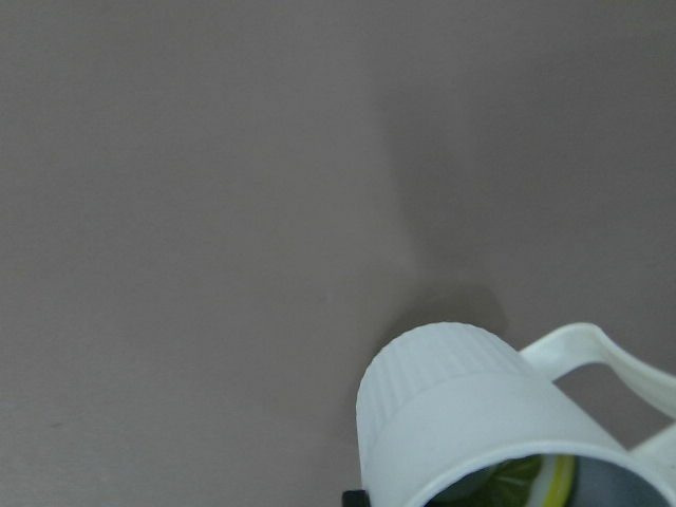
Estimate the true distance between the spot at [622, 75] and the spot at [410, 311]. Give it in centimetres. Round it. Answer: 14
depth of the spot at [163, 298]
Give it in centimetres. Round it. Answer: 21
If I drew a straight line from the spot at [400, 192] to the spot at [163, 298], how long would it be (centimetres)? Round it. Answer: 11
